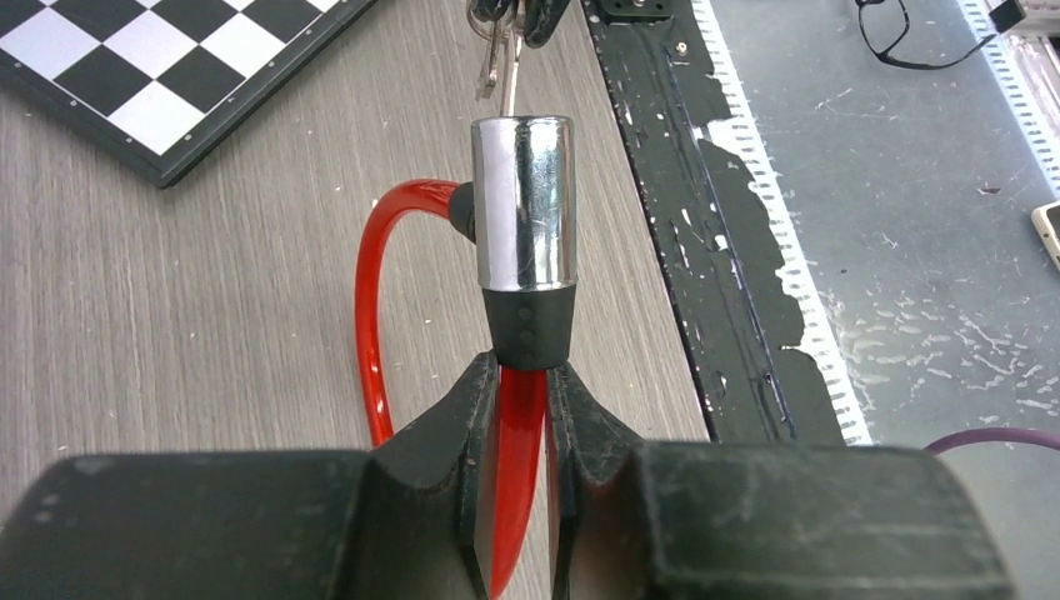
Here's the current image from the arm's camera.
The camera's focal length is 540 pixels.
Q: Planning a pinch grasp on the cylinder at pixel (520, 144): how wide is it? Tell me briefly.
A: Around 2.3 centimeters, I'd say.
Q: How much length does the cylinder at pixel (520, 144) have? Tell me briefly.
A: Best guess, 3.8 centimeters.
